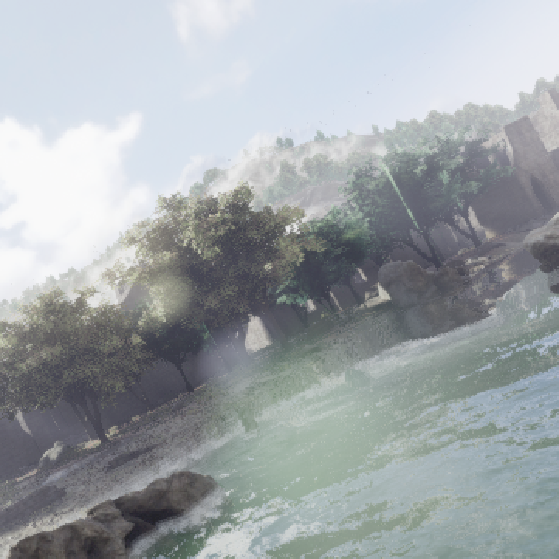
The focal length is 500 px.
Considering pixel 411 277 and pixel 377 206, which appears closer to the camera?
pixel 411 277

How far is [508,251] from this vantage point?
1830 inches

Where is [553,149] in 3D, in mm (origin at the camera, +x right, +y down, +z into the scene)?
(29947, -14047, 63766)

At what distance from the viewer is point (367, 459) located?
43.1 ft

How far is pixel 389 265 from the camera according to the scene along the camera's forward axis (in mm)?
36697

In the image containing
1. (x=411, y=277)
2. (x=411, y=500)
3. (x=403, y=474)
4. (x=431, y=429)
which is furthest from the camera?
(x=411, y=277)

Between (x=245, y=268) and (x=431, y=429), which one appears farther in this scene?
(x=245, y=268)

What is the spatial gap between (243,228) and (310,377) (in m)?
12.5

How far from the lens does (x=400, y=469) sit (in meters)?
11.9

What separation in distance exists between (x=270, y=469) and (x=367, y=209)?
34.7 meters

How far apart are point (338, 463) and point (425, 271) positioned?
79.4ft

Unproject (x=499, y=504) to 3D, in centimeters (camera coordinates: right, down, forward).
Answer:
(365, 387, 885)

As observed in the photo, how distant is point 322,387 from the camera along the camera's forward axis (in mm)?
22123

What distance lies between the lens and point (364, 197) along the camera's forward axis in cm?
4683

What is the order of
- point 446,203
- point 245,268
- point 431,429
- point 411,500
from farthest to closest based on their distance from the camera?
point 446,203 → point 245,268 → point 431,429 → point 411,500

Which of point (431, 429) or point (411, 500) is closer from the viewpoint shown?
point (411, 500)

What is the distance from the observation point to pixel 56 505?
54.0ft

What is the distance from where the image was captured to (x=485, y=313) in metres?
27.9

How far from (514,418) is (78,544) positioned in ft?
33.4

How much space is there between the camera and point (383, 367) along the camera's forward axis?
74.1 ft

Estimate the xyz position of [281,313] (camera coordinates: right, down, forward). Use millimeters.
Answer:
(-184, 3954, 54137)

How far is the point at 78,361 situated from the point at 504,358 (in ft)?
56.6

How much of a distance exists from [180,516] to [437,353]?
14934 mm
